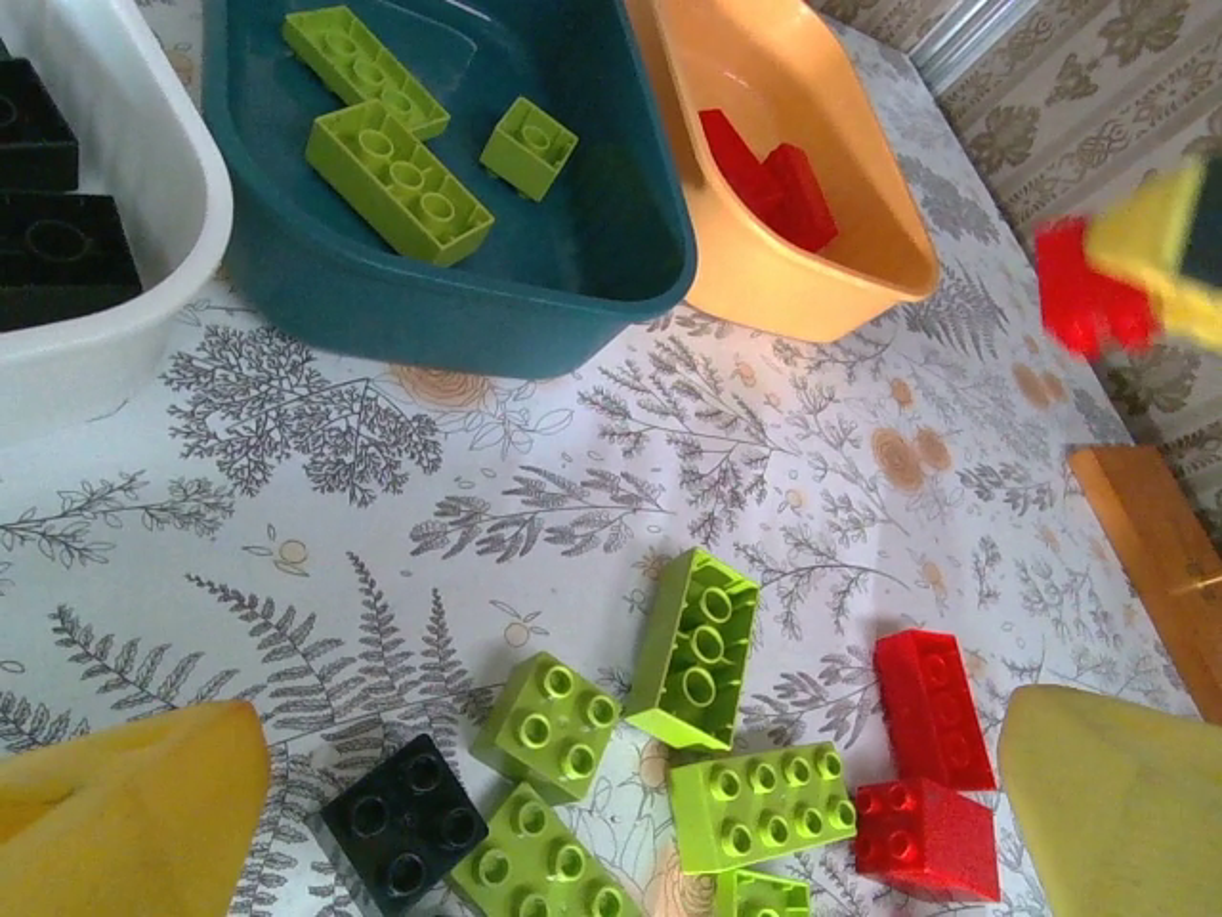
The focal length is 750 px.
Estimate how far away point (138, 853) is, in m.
0.072
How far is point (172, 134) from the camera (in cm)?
18.6
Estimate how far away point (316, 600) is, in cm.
21.4
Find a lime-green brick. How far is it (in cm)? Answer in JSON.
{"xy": [329, 39], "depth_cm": 29.9}
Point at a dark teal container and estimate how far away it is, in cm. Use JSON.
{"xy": [587, 262], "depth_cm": 32.4}
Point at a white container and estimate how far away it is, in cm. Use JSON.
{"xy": [149, 153], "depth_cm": 19.8}
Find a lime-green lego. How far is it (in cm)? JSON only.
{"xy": [697, 635], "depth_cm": 26.2}
